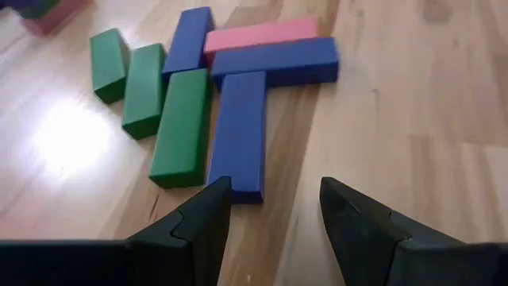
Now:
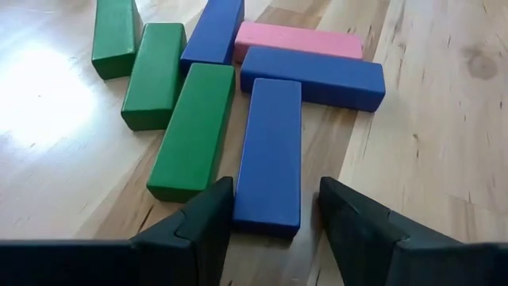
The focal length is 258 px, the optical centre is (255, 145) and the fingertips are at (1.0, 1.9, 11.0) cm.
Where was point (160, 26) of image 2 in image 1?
[143, 49]
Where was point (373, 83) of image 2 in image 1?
[327, 56]
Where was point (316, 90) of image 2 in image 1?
[279, 74]
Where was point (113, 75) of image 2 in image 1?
[114, 99]
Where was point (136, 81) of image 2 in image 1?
[130, 98]
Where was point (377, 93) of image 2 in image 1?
[332, 63]
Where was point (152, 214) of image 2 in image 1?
[159, 200]
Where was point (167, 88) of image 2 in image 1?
[154, 98]
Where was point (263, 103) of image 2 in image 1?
[232, 97]
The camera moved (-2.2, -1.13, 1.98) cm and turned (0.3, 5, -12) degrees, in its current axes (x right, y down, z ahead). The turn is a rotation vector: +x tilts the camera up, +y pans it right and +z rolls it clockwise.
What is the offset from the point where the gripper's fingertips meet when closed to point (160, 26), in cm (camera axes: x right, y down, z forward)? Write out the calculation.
In image 1: (143, 49)
Lens distortion: small
With the camera's turn undone = (143, 49) rotated by (-0.3, -5, 12) degrees = (139, 22)
Disparity in x = 139 - 160 = -21 px
Pixels from centre = 139 - 255 = -116 px
Depth = (focal length * move right - pixels from centre * move ahead) / disparity = (258 * (-2.2) - (-116) * 1.98) / (-21) = (-567.6 - (-229.68)) / (-21) = -337.92 / (-21) = 16.1 cm
Right of the camera = (x - centre x) * depth / focal length = (160 - 255) * 16.1 / 258 = -5.9 cm
Down from the camera = (y - centre y) * depth / focal length = (26 - 145) * 16.1 / 258 = -7.4 cm
Offset = (right, down, depth) - fingertips = (-5.9, -7.4, 16.1) - (1.0, 1.9, 11.0) = (-6.9, -9.3, 5.1) cm
Would the fingertips close on that exact spot? no
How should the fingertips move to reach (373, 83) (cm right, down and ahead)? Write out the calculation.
In image 1: (327, 56)
Lens distortion: small
With the camera's turn undone = (327, 56) rotated by (-0.3, -5, 12) degrees = (320, 74)
Disparity in x = 320 - 373 = -53 px
Pixels from centre = 320 - 255 = 65 px
Depth = (focal length * move right - pixels from centre * move ahead) / disparity = (258 * (-2.2) - 65 * 1.98) / (-53) = (-567.6 - 128.7) / (-53) = -696.3 / (-53) = 13.1 cm
Right of the camera = (x - centre x) * depth / focal length = (373 - 255) * 13.1 / 258 = 6.0 cm
Down from the camera = (y - centre y) * depth / focal length = (83 - 145) * 13.1 / 258 = -3.1 cm
Offset = (right, down, depth) - fingertips = (6.0, -3.1, 13.1) - (1.0, 1.9, 11.0) = (5.0, -5.0, 2.1) cm
Would the fingertips close on that exact spot? no
